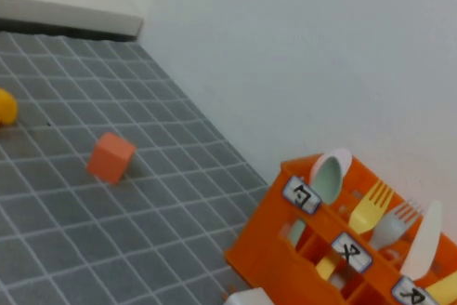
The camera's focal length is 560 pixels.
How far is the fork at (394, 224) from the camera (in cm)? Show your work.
Physical size ≈ 2.5 cm
Endpoints: (385, 215), (403, 233)
Size in the image = √((403 - 385)² + (233 - 215)²) = 25 px
Depth = focal length · physical size / size in the image = 560 · 2.5 / 25 = 56.0 cm
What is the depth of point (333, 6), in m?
0.69
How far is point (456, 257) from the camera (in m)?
0.59
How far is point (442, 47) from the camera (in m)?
0.62
